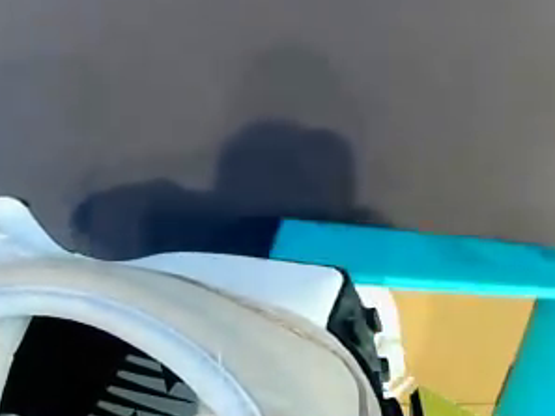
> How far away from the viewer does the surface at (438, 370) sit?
I'd estimate 39.2cm.
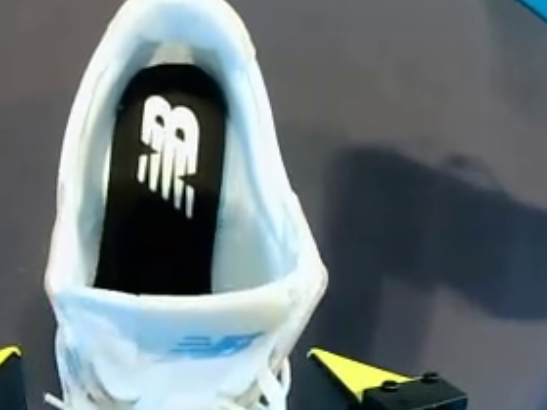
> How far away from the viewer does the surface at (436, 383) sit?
I'd estimate 8.6cm.
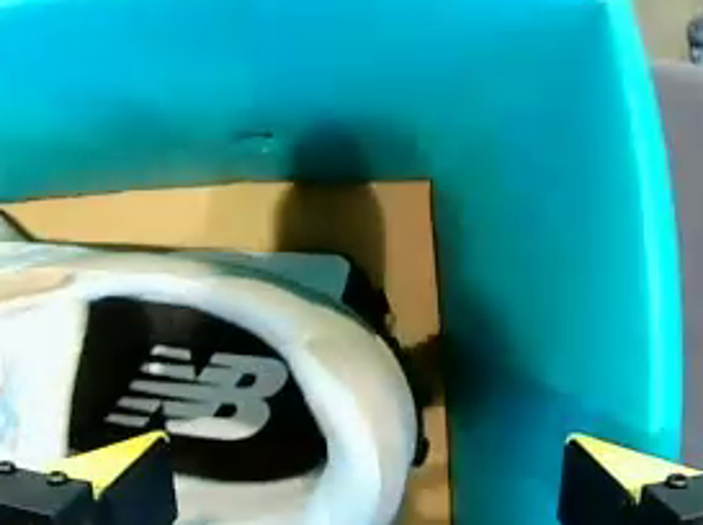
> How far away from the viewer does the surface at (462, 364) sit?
I'd estimate 20.3cm.
